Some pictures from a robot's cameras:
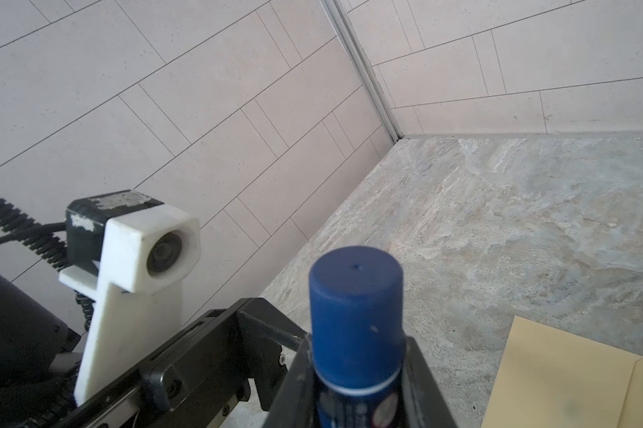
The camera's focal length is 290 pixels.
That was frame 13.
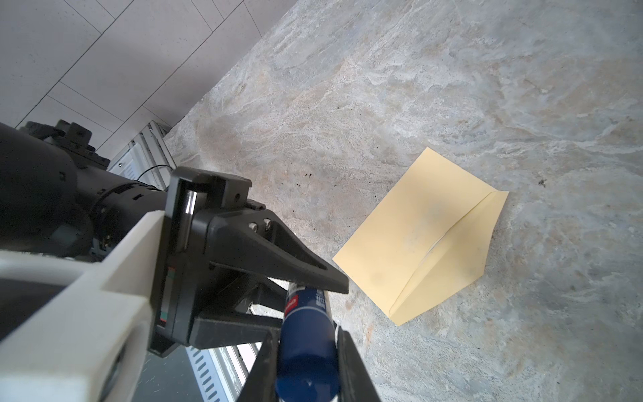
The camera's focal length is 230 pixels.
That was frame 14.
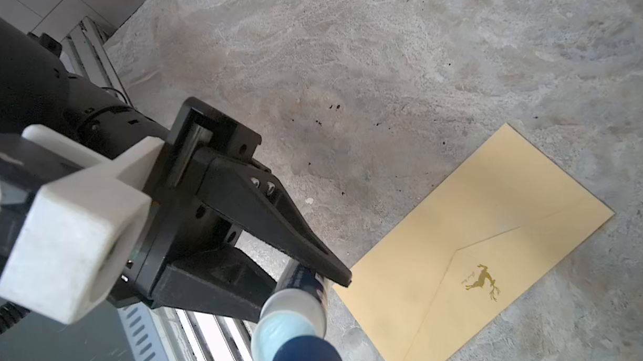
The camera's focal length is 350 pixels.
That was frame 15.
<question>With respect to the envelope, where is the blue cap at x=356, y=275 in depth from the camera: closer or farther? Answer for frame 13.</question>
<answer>closer</answer>
